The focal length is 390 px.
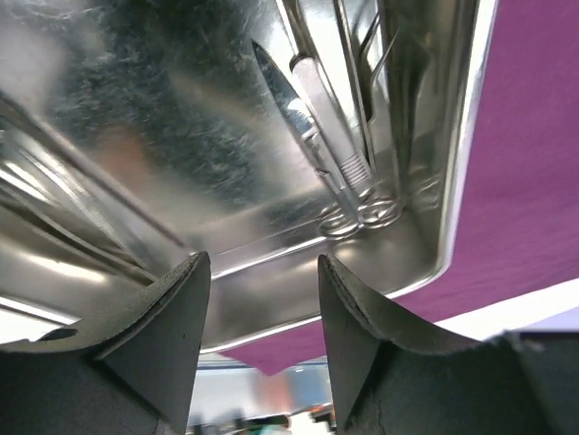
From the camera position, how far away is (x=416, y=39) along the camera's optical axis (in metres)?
0.126

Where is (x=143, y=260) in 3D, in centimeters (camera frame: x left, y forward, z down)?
(7.6, 19.8, 2.2)

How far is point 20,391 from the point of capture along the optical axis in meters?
0.045

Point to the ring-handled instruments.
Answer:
(334, 162)

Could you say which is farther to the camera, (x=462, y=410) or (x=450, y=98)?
(x=450, y=98)

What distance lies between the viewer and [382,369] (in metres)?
0.060

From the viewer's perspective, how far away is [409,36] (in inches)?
4.93

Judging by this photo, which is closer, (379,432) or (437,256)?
(379,432)

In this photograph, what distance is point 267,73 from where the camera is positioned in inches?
4.89

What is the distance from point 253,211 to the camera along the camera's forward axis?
18.9cm

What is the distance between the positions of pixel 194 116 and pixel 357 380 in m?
0.098

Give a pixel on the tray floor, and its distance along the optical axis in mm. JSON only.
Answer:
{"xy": [163, 122], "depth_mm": 131}

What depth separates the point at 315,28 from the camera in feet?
0.377

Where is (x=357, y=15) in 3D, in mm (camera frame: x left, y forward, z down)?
(-20, 115, -60)

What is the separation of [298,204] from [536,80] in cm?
11.4

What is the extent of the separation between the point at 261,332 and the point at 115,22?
17.3cm

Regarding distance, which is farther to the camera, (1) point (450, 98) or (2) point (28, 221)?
(2) point (28, 221)

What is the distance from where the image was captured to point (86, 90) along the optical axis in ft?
0.373

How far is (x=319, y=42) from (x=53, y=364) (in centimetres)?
11.0
